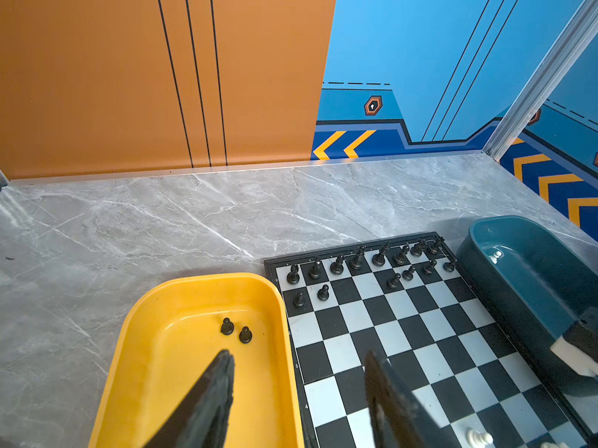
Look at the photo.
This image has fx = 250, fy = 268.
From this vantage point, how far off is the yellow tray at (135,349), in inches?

10.4 in.

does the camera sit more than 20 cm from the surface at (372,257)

Yep.

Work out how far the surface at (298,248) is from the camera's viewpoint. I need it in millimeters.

423 mm.

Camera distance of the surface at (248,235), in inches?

16.8 in.

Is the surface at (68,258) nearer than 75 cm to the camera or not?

Yep.

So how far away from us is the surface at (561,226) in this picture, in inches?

21.7 in.

